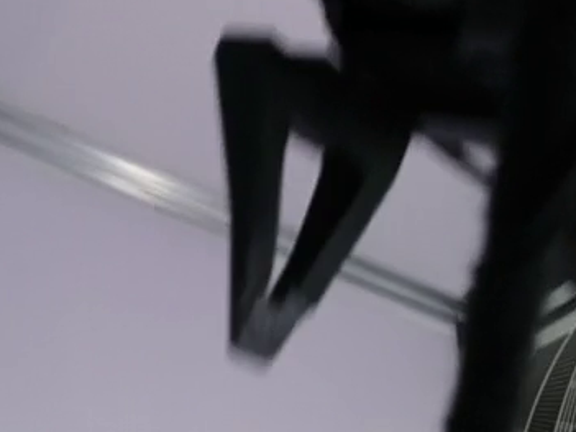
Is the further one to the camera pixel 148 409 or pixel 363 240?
pixel 363 240

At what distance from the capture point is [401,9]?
187mm

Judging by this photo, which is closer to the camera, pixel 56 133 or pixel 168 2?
pixel 168 2

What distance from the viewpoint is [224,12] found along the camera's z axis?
0.713 m

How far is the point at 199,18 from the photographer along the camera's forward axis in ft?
2.355

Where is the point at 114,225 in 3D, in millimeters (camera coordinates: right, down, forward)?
(-179, 10, 850)

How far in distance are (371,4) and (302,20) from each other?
54.3 cm

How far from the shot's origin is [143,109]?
2.637 feet

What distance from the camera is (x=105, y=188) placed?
2.848 feet

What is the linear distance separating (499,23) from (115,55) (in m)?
0.638

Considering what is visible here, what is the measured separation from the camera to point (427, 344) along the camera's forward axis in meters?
1.024

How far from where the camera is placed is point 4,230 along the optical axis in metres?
0.773

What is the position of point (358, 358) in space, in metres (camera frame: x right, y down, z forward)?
(0.081, 0.162, 0.949)

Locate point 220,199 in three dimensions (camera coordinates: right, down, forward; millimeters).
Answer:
(-72, -18, 900)

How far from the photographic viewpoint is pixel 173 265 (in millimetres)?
867

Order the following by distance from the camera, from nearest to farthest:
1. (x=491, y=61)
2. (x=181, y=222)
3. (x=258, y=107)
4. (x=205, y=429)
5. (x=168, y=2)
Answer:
1. (x=491, y=61)
2. (x=258, y=107)
3. (x=168, y=2)
4. (x=205, y=429)
5. (x=181, y=222)

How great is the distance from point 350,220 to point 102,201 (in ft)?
2.168

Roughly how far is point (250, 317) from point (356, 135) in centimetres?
5.8

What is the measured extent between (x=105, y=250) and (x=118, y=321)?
0.253 feet

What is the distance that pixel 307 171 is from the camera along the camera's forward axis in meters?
0.872

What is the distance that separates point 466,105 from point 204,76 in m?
0.581

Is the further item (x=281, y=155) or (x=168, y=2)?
(x=168, y=2)

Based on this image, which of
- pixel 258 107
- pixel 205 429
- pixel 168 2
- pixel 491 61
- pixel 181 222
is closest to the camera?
pixel 491 61
